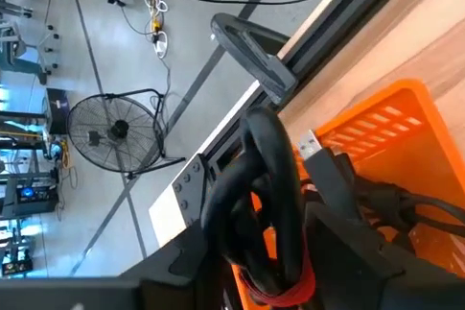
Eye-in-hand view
| fingers to the orange basket @ 430,152 forward along the tool axis | 6.7 cm |
| sideways alignment to the orange basket @ 430,152 | right 9.5 cm |
